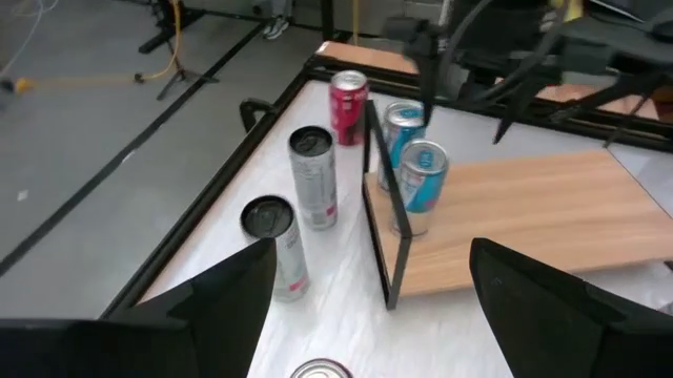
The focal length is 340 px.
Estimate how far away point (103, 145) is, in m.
1.981
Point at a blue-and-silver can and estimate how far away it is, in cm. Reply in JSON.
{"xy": [424, 167], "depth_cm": 36.0}
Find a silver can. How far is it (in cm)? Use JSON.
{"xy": [311, 146], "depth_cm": 41.0}
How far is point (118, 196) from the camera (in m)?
1.734
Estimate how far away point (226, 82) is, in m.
2.364
